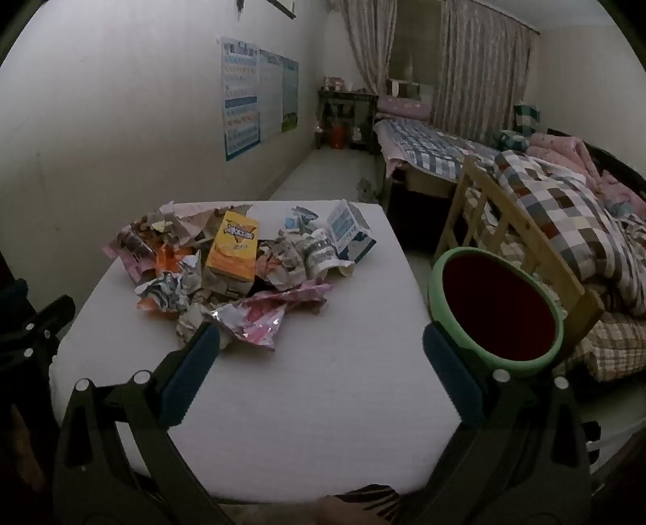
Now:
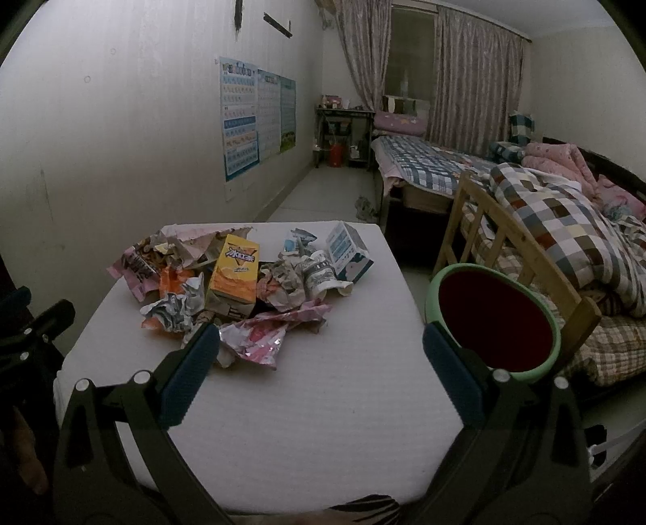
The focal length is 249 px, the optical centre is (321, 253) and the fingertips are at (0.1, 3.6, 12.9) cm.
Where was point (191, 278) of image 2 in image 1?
[188, 256]
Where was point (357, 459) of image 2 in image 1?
[356, 446]
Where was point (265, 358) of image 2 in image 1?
[263, 339]
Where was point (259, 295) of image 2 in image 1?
[258, 272]
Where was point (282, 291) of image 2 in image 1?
[282, 269]
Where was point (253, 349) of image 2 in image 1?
[251, 329]
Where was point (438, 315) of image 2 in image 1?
[441, 298]
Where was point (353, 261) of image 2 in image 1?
[355, 240]
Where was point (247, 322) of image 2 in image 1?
[245, 301]
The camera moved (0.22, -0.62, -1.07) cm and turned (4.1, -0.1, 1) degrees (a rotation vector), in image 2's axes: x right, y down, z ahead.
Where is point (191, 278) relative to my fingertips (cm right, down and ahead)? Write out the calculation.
Same point in image 1: (188, 256)
Lens distortion: too large to triangulate
Estimated depth ≈ 28.8 cm
Right of the camera ≈ -16.6 cm
Down from the camera ≈ 3.2 cm
From the fingertips = (right, down, depth) - fingertips = (-16.6, 3.2, 28.8) - (0.1, 3.6, 12.9) = (-16.7, -0.4, 15.9) cm
Is that point where the fingertips would close? no
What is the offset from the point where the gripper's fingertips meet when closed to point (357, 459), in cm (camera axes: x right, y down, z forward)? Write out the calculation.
Same point in image 1: (356, 446)
Lens distortion: too large to triangulate
Estimated depth ≈ 17.2 cm
Right of the camera ≈ 3.4 cm
Down from the camera ≈ 19.4 cm
From the fingertips = (right, down, depth) - fingertips = (3.4, 19.4, 17.2) - (0.1, 3.6, 12.9) = (3.3, 15.8, 4.3) cm
Is that point where the fingertips would close? no
